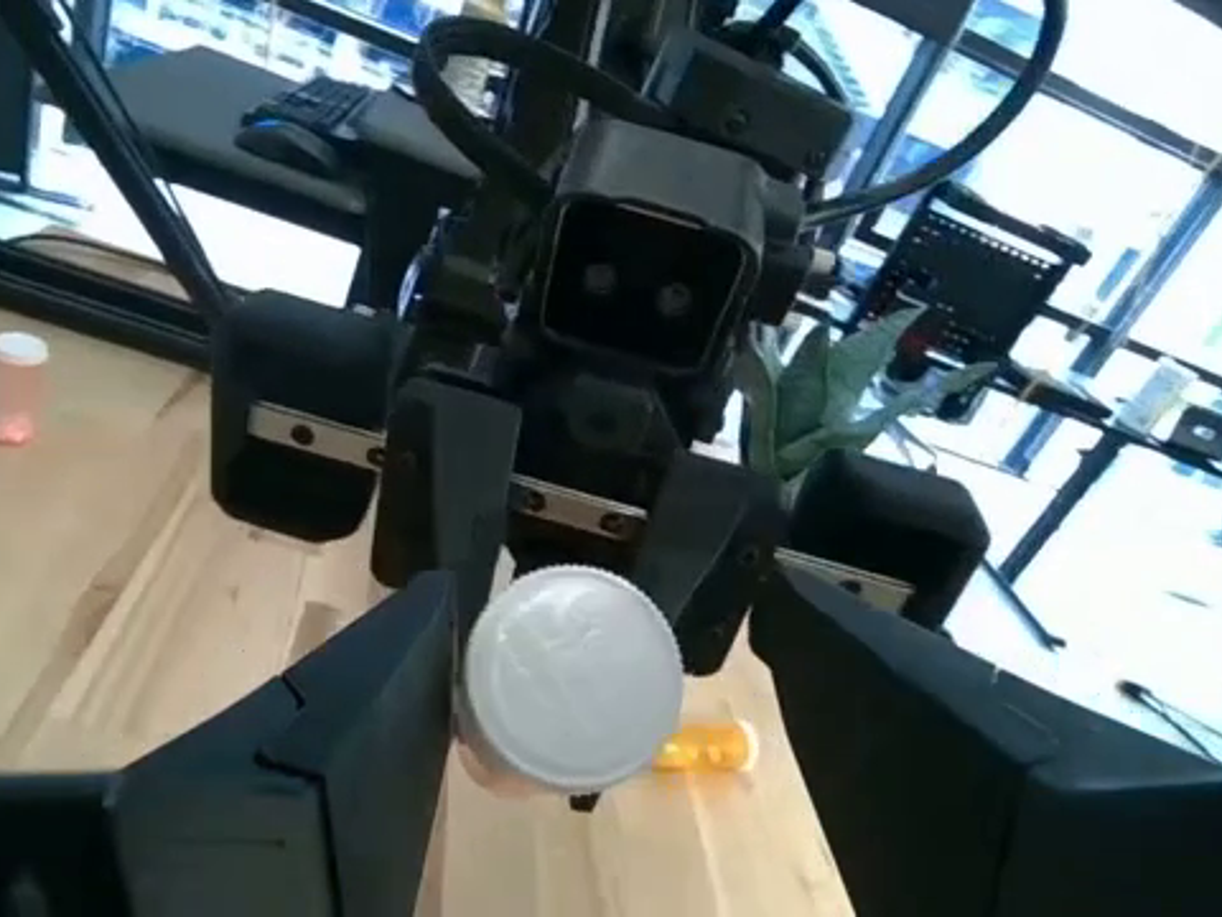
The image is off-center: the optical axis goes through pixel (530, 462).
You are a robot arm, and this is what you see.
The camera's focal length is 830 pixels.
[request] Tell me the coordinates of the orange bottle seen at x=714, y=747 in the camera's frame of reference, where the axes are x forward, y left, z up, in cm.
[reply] (46.1, -9.4, -16.1)
